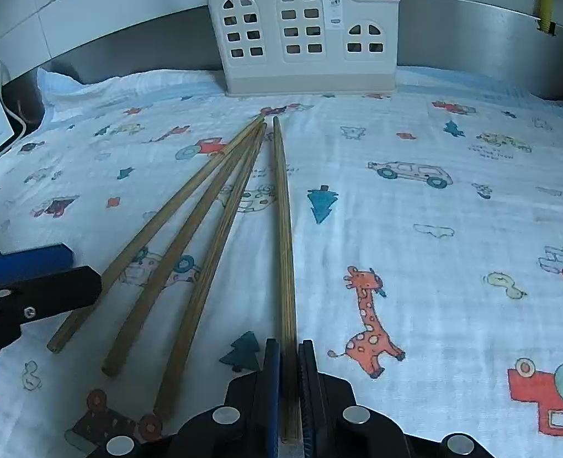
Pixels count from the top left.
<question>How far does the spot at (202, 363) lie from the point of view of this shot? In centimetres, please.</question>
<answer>12.7</answer>
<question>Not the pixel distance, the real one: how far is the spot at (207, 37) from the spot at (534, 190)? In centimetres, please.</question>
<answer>42.1</answer>
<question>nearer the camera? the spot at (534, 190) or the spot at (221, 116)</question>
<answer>spot at (534, 190)</answer>
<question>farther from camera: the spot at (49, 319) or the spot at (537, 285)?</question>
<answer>spot at (49, 319)</answer>
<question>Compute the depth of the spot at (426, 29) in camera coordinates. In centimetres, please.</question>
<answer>34.3</answer>
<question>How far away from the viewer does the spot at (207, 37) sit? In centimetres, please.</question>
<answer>40.6</answer>
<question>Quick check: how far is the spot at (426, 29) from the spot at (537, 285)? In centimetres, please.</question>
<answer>35.3</answer>
